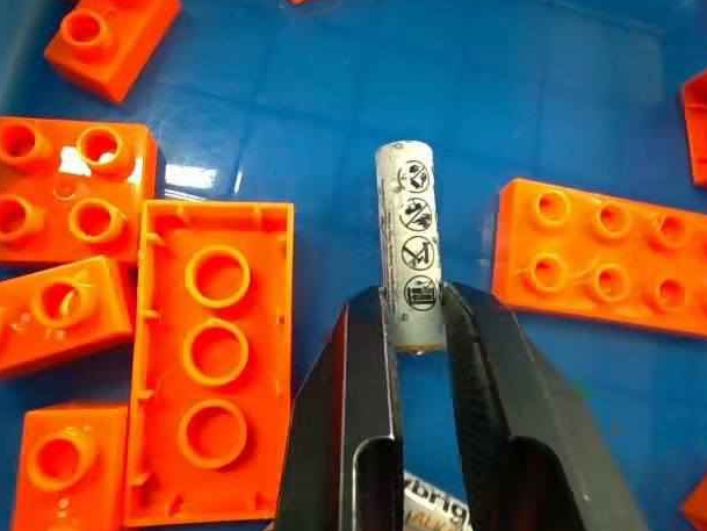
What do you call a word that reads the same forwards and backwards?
A palindrome

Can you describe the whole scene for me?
Several orange toy bricks lie scattered on a shiny blue surface, some with their studs up and one showing its hollow underside. Two dark gripper fingers reach in from the bottom towards a white cylinder printed with round warning symbols. Part of another object with lettering on it shows at the bottom edge.

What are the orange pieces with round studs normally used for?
They are toy building bricks that click together to make things.

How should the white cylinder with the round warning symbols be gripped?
Gently, around its sides

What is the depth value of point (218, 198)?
4.6 inches

